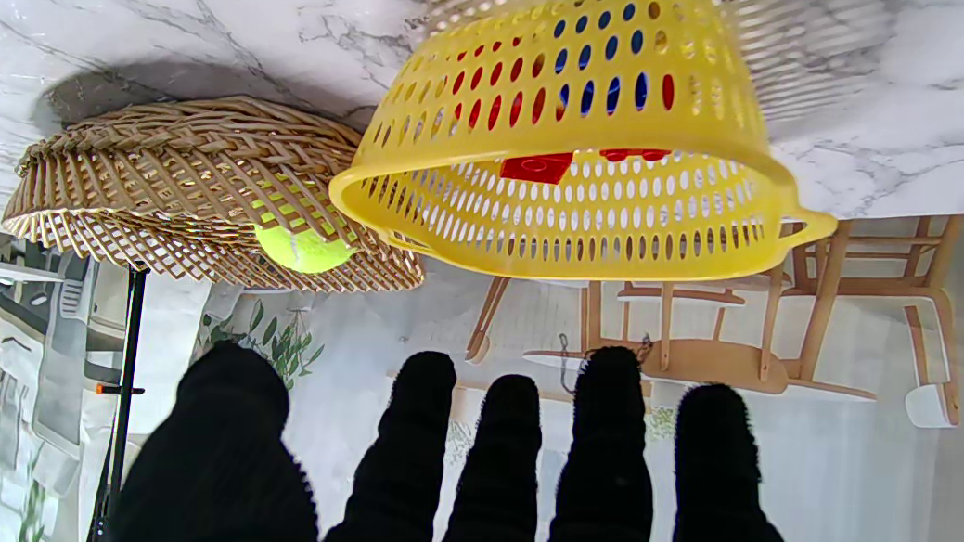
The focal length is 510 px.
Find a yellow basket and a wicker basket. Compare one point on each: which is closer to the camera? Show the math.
Yellow basket: pixel (576, 77), depth: about 13.9 cm
Wicker basket: pixel (151, 187), depth: about 24.4 cm
Compare the depths: 13.9 < 24.4
Answer: yellow basket
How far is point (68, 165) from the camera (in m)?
0.272
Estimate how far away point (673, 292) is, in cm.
68.2
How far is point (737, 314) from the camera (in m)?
0.649
